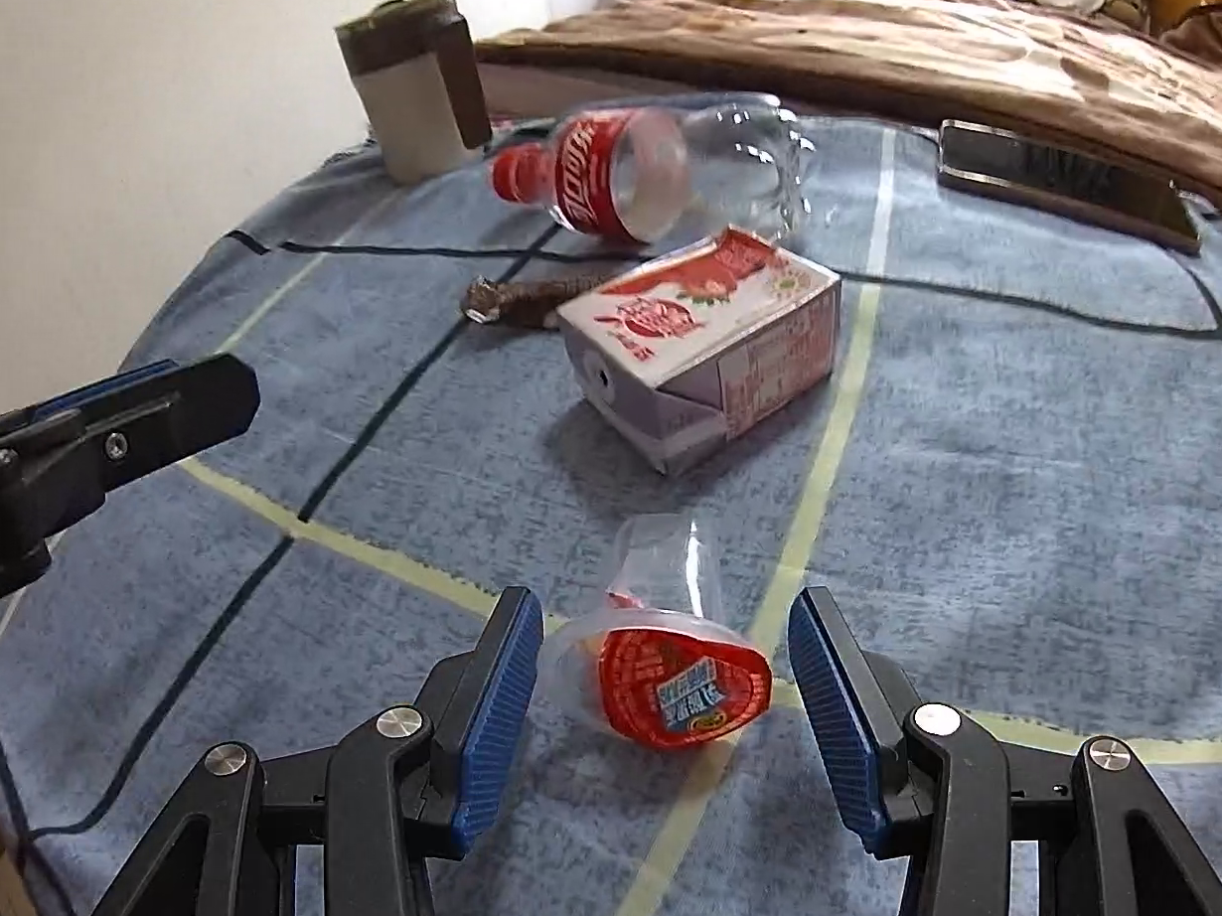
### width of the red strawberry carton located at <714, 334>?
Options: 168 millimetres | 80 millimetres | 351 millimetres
80 millimetres

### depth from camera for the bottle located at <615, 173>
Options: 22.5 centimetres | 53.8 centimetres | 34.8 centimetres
22.5 centimetres

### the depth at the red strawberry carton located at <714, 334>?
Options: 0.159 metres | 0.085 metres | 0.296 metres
0.159 metres

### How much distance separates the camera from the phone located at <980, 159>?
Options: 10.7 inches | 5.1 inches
10.7 inches

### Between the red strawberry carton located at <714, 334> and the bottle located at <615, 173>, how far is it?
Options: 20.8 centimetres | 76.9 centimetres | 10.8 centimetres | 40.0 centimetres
10.8 centimetres

